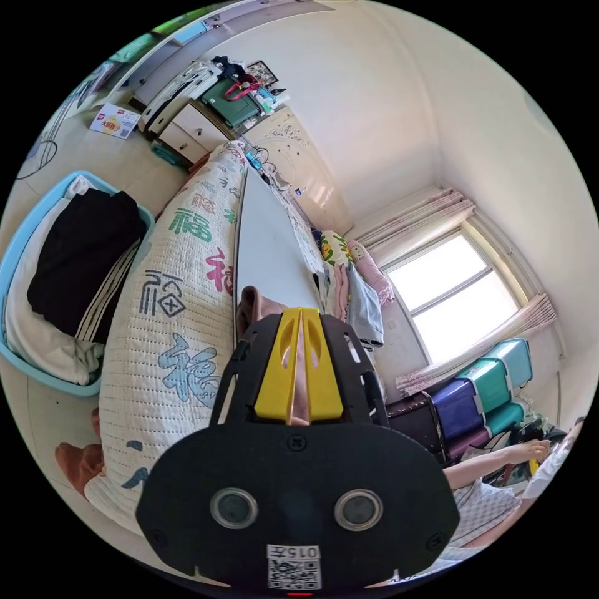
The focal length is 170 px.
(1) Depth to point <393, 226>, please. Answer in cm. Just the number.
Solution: 214.4
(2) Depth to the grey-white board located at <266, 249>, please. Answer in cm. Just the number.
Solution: 54.4
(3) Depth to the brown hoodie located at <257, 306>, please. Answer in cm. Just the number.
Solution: 25.5
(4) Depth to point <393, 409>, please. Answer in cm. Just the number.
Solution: 126.4
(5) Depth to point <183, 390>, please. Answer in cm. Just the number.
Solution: 15.2
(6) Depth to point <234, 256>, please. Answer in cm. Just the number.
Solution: 37.8
